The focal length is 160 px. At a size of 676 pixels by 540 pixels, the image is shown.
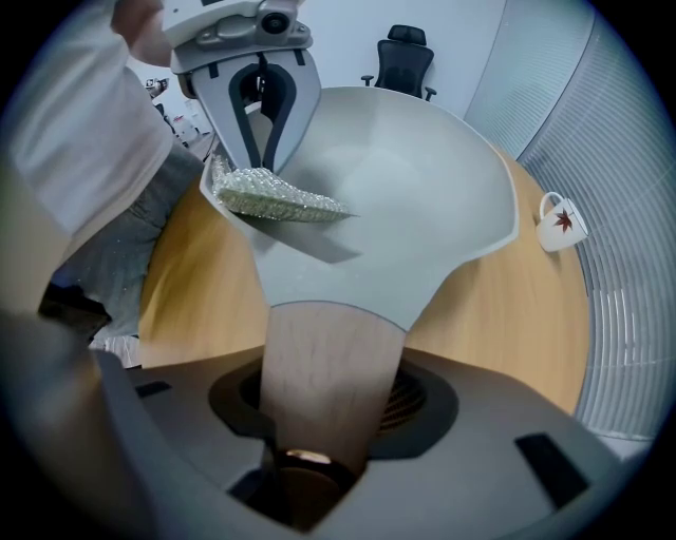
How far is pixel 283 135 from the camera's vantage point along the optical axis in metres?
0.092

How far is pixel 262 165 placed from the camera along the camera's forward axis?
0.100m

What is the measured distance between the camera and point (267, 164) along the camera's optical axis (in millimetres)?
98

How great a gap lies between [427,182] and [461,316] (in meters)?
0.157

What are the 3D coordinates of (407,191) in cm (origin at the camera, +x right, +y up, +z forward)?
(7.9, 8.1, 15.9)

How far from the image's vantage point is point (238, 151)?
0.082 meters

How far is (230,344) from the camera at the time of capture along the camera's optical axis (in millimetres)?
145

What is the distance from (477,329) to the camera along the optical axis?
140 millimetres

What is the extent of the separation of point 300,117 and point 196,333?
0.249 meters

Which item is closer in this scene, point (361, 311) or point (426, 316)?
point (361, 311)

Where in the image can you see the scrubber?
[276,197]

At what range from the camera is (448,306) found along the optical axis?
5.98 inches

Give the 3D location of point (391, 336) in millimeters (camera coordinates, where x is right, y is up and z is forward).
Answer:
(23, -30, 60)

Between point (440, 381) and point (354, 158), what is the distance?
0.700 feet

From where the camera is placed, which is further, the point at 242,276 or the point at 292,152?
the point at 242,276

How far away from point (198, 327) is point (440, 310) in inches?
11.22

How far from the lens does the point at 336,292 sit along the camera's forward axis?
66 mm
